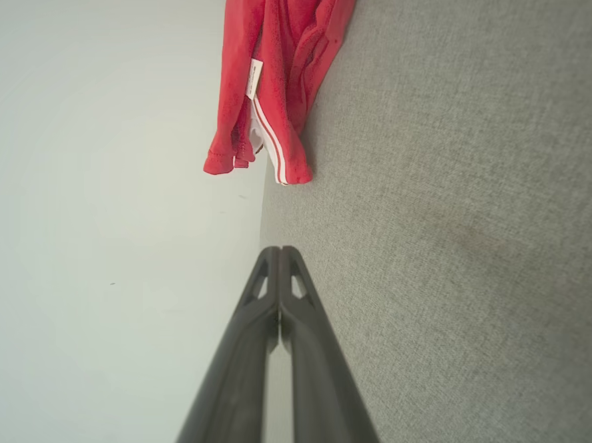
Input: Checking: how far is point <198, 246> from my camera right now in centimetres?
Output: Around 61 centimetres
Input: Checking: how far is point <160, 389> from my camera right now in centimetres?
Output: Around 74 centimetres
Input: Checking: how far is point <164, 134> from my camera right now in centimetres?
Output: Around 50 centimetres
